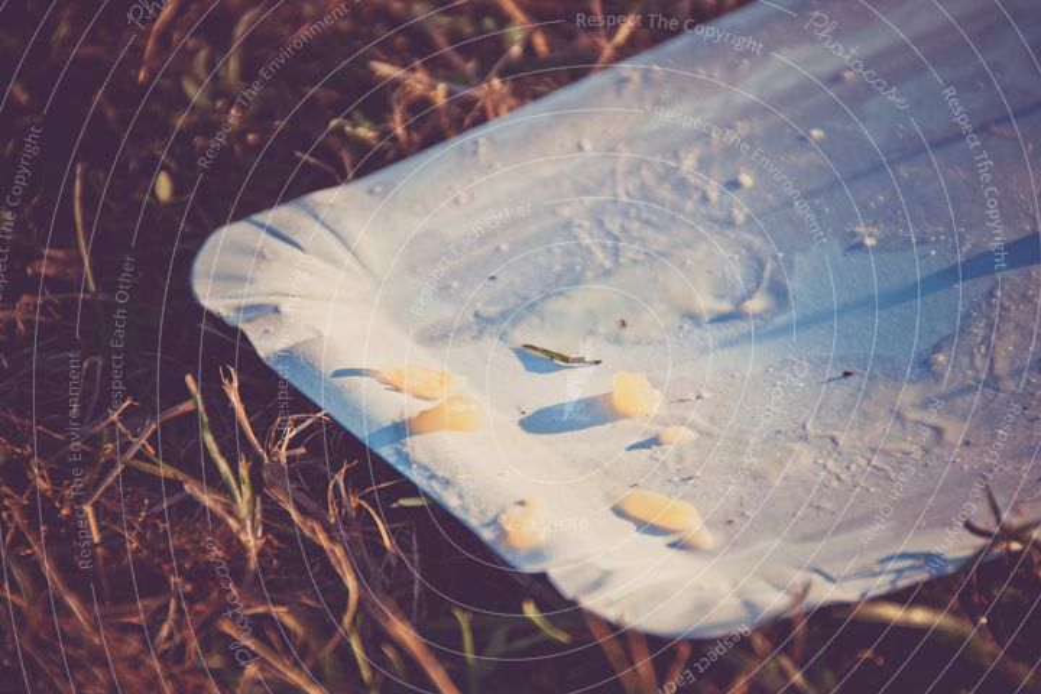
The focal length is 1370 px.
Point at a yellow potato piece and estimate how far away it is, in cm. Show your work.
Location: (660, 511)
Edge pixels: (619, 500), (701, 524)
Size in the image = sqrt((701 - 619)^2 + (524 - 500)^2) = 85 px
Actual size: about 1.9 cm
Depth = focal length * actual size / size in the image = 1370 * 1.9 / 85 = 30.6 cm
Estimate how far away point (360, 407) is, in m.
0.30
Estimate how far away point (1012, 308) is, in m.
0.30
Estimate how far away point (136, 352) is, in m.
0.31
